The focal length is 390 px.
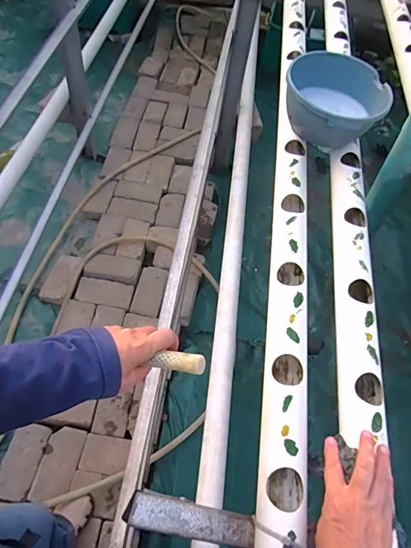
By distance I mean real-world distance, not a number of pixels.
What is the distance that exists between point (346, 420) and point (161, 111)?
209.5cm

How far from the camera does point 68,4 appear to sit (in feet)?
4.594

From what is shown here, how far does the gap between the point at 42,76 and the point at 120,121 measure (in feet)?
2.029

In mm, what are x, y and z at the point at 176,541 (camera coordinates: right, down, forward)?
(-91, 832, 1200)

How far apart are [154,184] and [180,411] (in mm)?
1097

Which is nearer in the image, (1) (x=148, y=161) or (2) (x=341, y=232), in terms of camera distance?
(2) (x=341, y=232)

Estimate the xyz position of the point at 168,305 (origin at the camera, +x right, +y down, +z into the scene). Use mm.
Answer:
(-79, 67, 813)

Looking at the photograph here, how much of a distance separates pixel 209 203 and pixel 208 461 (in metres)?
1.248

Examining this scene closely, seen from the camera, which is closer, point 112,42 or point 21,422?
point 21,422

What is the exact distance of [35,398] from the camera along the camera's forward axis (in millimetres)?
370

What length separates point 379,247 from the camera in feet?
6.485

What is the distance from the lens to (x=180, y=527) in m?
0.471

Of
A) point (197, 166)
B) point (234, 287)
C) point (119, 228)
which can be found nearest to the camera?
point (197, 166)

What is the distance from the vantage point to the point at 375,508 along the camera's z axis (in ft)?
1.360

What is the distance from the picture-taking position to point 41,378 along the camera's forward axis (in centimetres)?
37.0

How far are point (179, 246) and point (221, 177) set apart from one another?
1.164m

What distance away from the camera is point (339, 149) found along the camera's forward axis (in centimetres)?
78.3

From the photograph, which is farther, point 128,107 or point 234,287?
point 128,107

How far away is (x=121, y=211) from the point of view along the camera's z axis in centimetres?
184.1

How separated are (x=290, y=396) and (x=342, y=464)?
97mm

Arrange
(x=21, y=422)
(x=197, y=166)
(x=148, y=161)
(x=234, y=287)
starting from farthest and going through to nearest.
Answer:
(x=148, y=161) → (x=234, y=287) → (x=197, y=166) → (x=21, y=422)

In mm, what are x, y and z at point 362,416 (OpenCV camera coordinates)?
(208, 189, 512)

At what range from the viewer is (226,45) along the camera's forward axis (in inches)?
57.61
